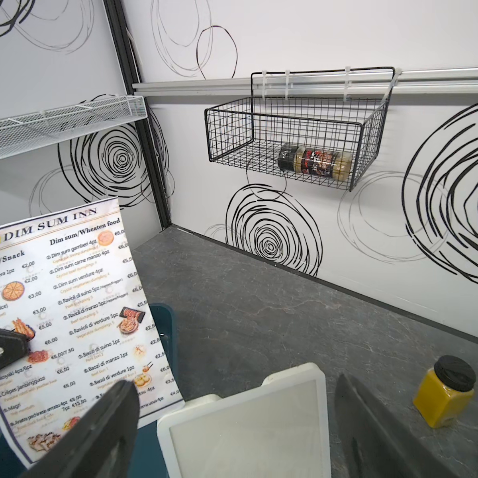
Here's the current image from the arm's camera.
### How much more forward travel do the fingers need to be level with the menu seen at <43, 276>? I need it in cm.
12 cm from the fingertips.

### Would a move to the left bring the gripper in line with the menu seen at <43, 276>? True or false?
true

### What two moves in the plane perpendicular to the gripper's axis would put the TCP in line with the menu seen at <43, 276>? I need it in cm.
Move the gripper 16 cm to the left and 4 cm down.

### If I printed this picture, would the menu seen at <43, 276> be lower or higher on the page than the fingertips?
The menu seen at <43, 276> is higher in the picture.

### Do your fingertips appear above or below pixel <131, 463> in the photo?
The fingertips appear above pixel <131, 463> in the photo.

